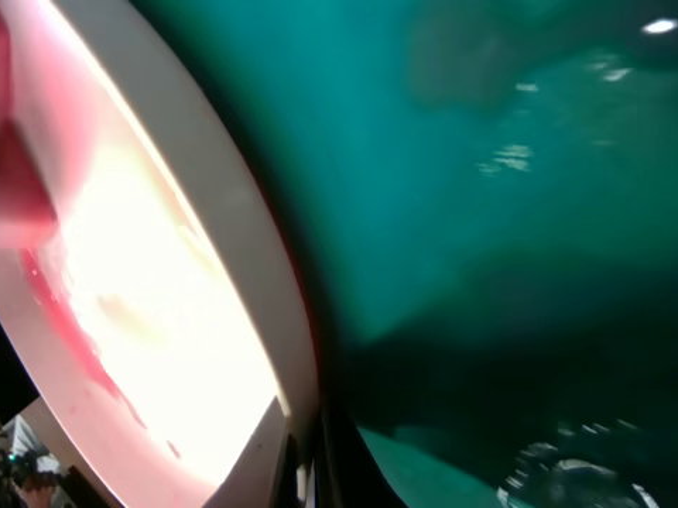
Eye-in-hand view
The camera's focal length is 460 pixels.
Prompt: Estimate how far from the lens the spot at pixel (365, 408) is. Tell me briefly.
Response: Somewhere near 10.0 centimetres.

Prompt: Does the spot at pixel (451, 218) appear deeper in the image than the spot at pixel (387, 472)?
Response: No.

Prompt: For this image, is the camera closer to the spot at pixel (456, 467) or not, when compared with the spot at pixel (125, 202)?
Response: Yes.

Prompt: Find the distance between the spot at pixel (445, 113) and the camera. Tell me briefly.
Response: Roughly 6.3 centimetres from the viewpoint.

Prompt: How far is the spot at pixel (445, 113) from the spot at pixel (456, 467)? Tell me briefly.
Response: Just about 6.7 centimetres.

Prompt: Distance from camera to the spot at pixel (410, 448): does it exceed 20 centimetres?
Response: No.

